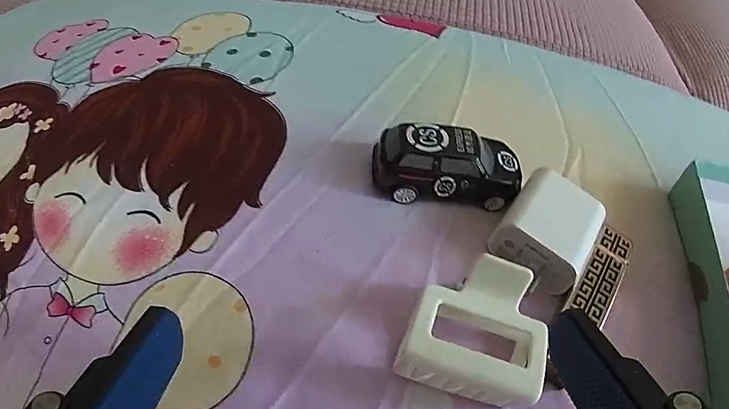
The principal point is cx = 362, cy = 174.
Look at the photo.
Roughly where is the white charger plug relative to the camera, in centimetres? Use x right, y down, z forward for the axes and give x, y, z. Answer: (7.6, 2.1, 16.6)
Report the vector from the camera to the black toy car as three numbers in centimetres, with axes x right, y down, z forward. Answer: (3.7, -1.0, 18.8)
